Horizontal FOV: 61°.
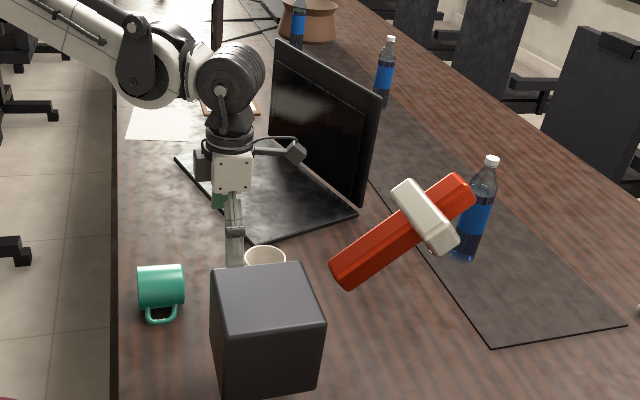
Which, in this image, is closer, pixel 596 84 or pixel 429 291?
pixel 429 291

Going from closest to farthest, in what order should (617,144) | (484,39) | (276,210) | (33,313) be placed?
(276,210) → (33,313) → (617,144) → (484,39)

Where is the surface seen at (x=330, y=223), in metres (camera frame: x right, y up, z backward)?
(0.028, -0.063, -1.465)

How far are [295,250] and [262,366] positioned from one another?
1.782 feet

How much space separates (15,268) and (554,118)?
8.507 ft

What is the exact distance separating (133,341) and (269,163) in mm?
773

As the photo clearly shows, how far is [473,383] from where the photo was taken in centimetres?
107.4

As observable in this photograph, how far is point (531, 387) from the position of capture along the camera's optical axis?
3.554 feet

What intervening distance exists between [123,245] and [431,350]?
29.53 inches

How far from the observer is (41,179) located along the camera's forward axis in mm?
2893

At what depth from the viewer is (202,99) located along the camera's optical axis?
26.37 inches

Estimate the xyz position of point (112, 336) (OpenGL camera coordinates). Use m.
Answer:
(-0.435, -0.286, -1.141)

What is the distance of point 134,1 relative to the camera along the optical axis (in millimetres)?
3174

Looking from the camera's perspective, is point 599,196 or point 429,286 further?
point 599,196

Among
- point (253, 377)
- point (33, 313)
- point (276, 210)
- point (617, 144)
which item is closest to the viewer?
point (253, 377)

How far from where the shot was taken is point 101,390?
6.086 ft

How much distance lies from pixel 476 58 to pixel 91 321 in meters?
2.564

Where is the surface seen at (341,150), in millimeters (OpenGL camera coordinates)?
(59, 136, -1495)

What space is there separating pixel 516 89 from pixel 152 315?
2.646 metres

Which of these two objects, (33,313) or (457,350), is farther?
(33,313)

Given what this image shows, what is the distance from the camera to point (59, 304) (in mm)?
2161

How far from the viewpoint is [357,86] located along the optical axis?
1.395m

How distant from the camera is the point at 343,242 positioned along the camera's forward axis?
4.654 ft
